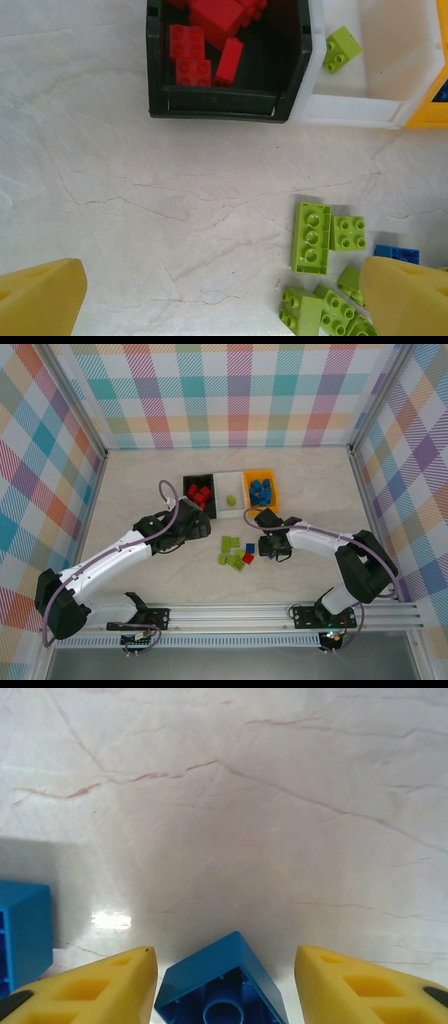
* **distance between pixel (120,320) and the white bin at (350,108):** 27 cm.
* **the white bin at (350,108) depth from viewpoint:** 25 cm.
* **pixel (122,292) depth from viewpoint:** 23 cm.
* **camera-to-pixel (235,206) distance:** 26 cm.
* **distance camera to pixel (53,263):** 8 cm.
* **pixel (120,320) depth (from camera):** 22 cm.
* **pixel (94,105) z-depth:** 24 cm.
